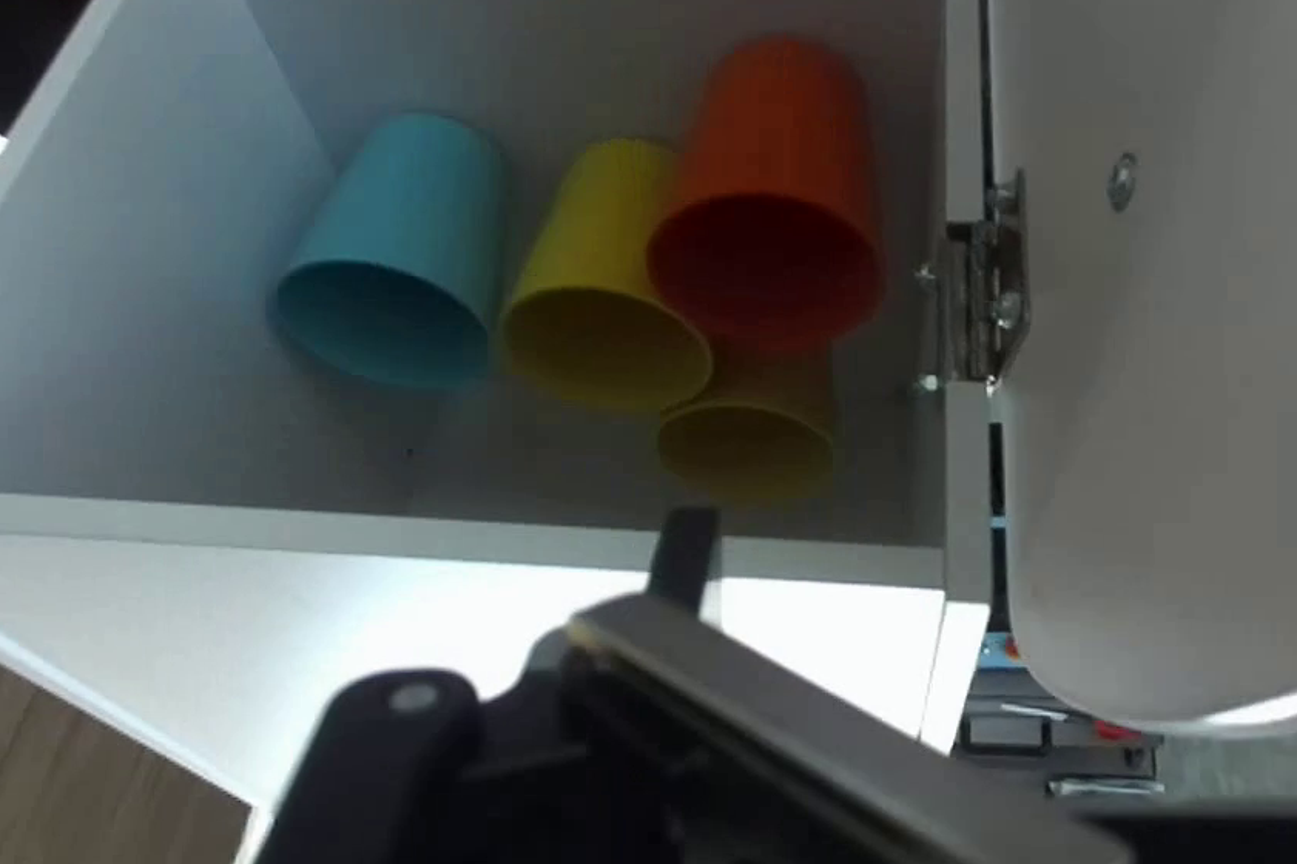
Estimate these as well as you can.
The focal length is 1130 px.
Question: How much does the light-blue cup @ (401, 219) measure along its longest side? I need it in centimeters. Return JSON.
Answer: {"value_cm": 10.3}

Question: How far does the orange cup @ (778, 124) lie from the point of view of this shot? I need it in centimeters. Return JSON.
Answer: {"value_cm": 35.9}

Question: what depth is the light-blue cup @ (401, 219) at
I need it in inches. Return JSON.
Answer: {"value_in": 15.5}

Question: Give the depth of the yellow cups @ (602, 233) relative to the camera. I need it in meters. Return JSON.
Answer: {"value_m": 0.399}

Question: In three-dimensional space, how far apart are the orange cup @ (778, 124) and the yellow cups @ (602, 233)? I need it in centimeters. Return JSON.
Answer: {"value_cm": 8.0}

